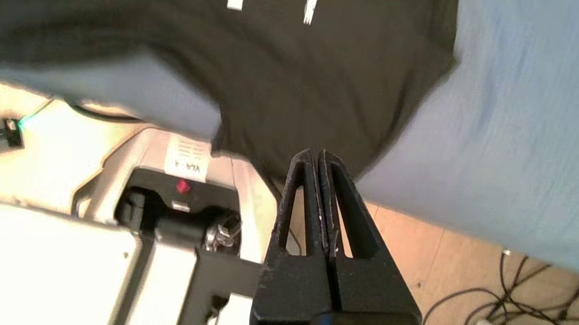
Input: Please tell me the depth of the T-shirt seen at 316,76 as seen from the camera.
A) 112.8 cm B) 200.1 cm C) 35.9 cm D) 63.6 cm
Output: C)
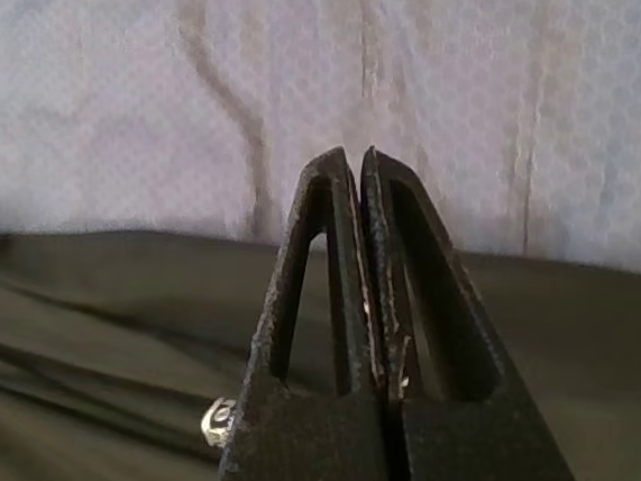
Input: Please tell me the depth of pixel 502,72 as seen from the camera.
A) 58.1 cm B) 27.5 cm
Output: B)
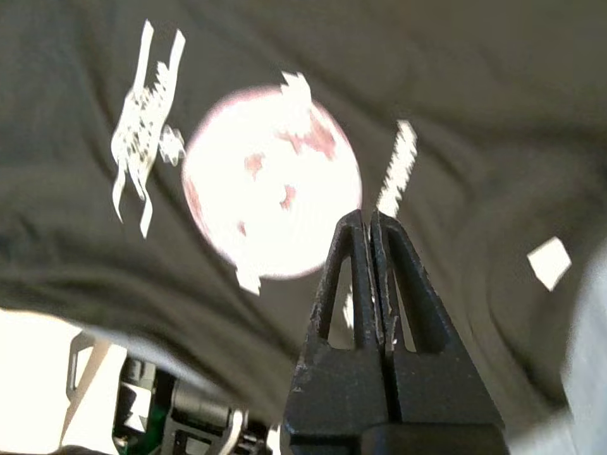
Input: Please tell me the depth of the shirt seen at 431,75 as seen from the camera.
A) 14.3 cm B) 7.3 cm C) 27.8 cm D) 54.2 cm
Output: C)
